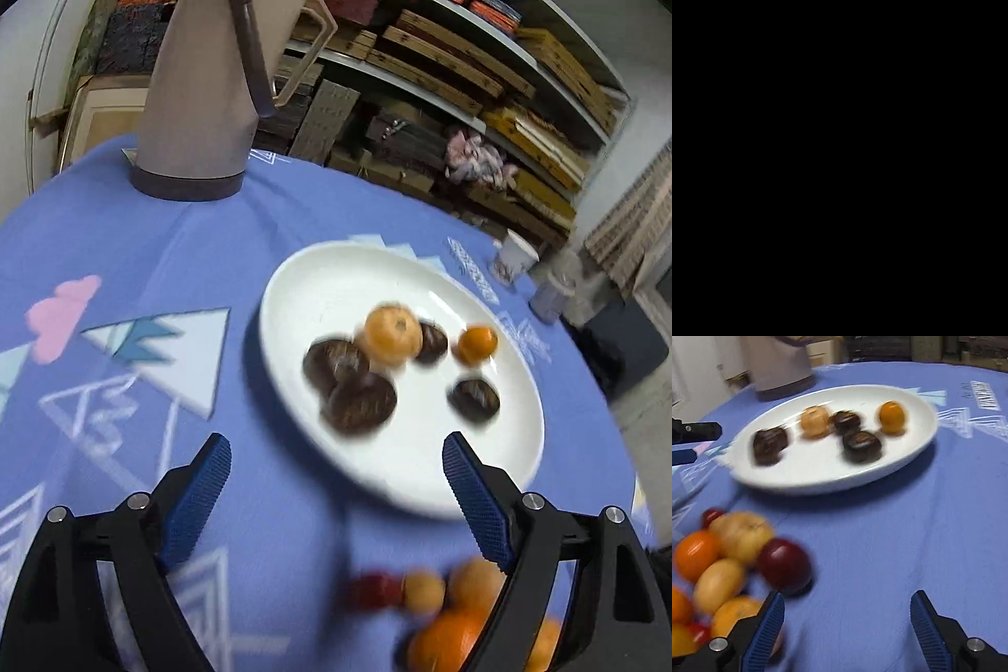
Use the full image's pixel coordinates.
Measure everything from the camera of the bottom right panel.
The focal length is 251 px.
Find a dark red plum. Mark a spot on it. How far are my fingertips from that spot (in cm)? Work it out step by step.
Where the fingertips would meet: at (848, 602), depth ≈ 12.9 cm
Dark red plum: at (784, 565), depth ≈ 15.6 cm
Ahead = object depth − fingertip depth = 15.6 − 12.9 = 2.7 cm
Right of the fingertips ≈ -4.0 cm
Down from the fingertips ≈ -1.6 cm
Total distance = √(ahead² + right² + down²) = √(2.7² + (-4.0)² + (-1.6)²) = 5.1 cm
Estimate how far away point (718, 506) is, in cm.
26.3
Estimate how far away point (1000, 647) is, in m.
0.12
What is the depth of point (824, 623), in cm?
15.7
